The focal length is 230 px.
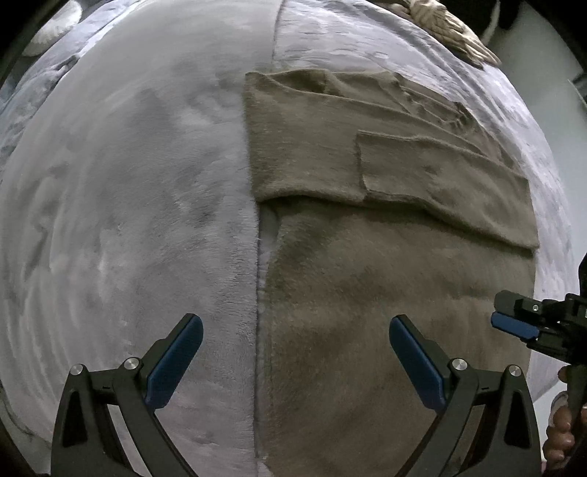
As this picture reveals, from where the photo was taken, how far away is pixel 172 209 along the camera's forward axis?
0.562 ft

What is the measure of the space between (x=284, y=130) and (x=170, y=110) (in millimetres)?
136

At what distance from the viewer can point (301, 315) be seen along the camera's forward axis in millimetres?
164

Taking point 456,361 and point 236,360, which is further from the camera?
point 236,360

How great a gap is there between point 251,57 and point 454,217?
31.1 cm

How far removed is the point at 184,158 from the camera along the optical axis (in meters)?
0.183

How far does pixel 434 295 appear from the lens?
0.581 feet

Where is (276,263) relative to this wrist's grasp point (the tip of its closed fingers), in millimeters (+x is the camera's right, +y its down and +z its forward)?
(-13, -24, 43)

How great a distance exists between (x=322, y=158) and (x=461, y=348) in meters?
0.232

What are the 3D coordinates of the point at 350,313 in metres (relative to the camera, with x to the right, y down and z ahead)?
(0.044, 0.051, 0.168)

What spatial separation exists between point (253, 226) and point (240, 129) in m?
0.102

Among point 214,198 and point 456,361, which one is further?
point 214,198

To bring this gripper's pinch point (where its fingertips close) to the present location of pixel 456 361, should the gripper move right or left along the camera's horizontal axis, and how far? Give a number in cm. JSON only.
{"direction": "right", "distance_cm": 6.1}

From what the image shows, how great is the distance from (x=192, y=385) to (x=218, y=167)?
187mm

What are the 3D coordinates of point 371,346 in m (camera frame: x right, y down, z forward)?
(0.063, 0.080, 0.164)

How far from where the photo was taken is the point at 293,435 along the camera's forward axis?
0.469 ft

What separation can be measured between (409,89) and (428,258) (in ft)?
0.790

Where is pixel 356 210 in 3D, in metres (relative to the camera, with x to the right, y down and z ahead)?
(0.053, -0.033, 0.188)

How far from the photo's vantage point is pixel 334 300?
0.555ft

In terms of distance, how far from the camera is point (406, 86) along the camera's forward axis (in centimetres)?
23.1

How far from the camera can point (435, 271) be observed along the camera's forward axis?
0.594 feet

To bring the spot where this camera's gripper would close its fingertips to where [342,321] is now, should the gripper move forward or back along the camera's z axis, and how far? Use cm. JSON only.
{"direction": "forward", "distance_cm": 3.6}

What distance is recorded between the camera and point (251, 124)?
0.198 m

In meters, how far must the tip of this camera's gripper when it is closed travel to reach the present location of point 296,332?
0.040

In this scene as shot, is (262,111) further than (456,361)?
Yes
